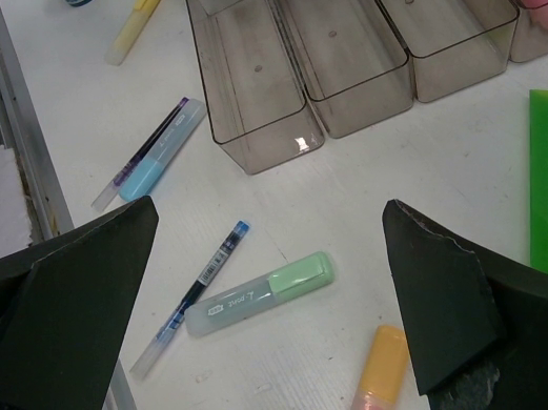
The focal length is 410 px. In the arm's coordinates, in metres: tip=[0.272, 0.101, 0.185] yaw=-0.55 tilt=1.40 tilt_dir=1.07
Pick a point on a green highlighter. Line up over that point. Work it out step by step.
Green highlighter: pixel (310, 272)
Spot straight below the gripper: (348, 299)
Error right in the image ≈ -0.023 m
Error up in the image ≈ 0.017 m
Image right, in the arm's axes = (cos(yaw), sin(yaw)) = (cos(-0.55), sin(-0.55)) = (0.853, -0.523)
Image up, in the arm's axes = (-sin(yaw), cos(yaw)) = (0.523, 0.853)
Move = error right · image right + error up · image up = -0.023 · (0.853, -0.523) + 0.017 · (0.523, 0.853) = (-0.011, 0.027) m
Goal = tip + move = (0.272, 0.101) + (-0.011, 0.027) = (0.261, 0.128) m
Length of the move = √((-0.011)² + 0.027²) = 0.029 m
Lined up before the move (within 0.02 m)? 0.029 ≥ 0.02, so no
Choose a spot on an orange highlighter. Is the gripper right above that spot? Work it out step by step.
Orange highlighter: pixel (381, 383)
Spot straight below the gripper: (348, 299)
Error right in the image ≈ 0.020 m
Error up in the image ≈ -0.053 m
Image right, in the arm's axes = (cos(yaw), sin(yaw)) = (cos(-0.55), sin(-0.55)) = (0.853, -0.523)
Image up, in the arm's axes = (-sin(yaw), cos(yaw)) = (0.523, 0.853)
Move = error right · image right + error up · image up = 0.020 · (0.853, -0.523) + (-0.053) · (0.523, 0.853) = (-0.011, -0.056) m
Goal = tip + move = (0.272, 0.101) + (-0.011, -0.056) = (0.261, 0.045) m
Length of the move = √((-0.011)² + (-0.056)²) = 0.057 m
Lined up (within 0.02 m)? 0.057 ≥ 0.02, so no
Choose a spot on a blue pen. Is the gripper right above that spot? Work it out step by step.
Blue pen: pixel (158, 344)
Spot straight below the gripper: (348, 299)
Error right in the image ≈ -0.150 m
Error up in the image ≈ -0.026 m
Image right, in the arm's axes = (cos(yaw), sin(yaw)) = (cos(-0.55), sin(-0.55)) = (0.853, -0.523)
Image up, in the arm's axes = (-sin(yaw), cos(yaw)) = (0.523, 0.853)
Move = error right · image right + error up · image up = -0.150 · (0.853, -0.523) + (-0.026) · (0.523, 0.853) = (-0.142, 0.056) m
Goal = tip + move = (0.272, 0.101) + (-0.142, 0.056) = (0.130, 0.157) m
Length of the move = √((-0.142)² + 0.056²) = 0.153 m
Lined up (within 0.02 m)? 0.153 ≥ 0.02, so no
